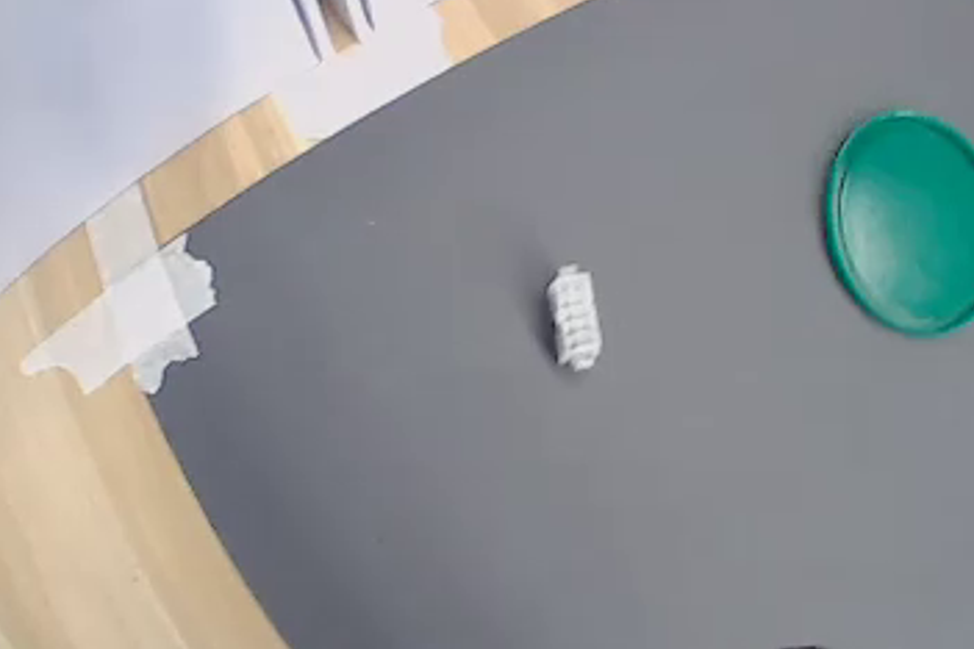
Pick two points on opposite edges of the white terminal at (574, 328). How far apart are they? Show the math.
Real size ≈ 3.2 cm
Edges: (566, 264), (580, 372)
Apparent size = √((580 - 566)² + (372 - 264)²) = 109 px
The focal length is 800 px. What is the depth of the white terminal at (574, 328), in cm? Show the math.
Distance = focal length × real size / apparent size = 800 × 3.2 / 109 = 23.5 cm
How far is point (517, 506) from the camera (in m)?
0.241
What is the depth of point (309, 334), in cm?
24.9
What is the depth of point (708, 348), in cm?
25.5
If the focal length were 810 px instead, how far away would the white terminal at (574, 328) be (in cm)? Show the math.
Distance = focal length × real size / apparent size = 810 × 3.2 / 109 = 23.8 cm
